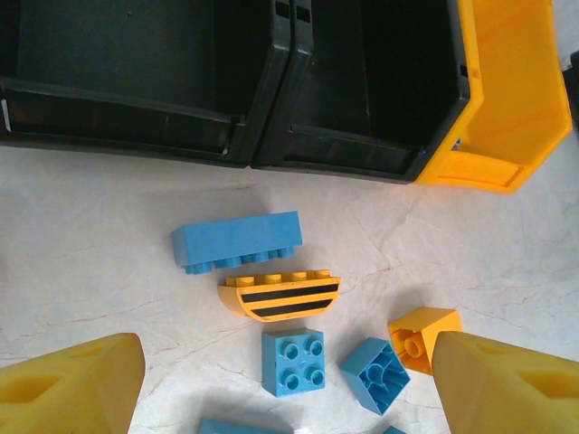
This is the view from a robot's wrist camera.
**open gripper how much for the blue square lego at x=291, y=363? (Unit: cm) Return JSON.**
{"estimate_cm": 3.6}

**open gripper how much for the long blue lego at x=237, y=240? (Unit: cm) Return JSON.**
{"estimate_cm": 2.4}

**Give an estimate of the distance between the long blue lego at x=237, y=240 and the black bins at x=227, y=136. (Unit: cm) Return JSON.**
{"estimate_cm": 5.2}

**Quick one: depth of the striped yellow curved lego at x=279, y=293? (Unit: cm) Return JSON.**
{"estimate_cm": 18.6}

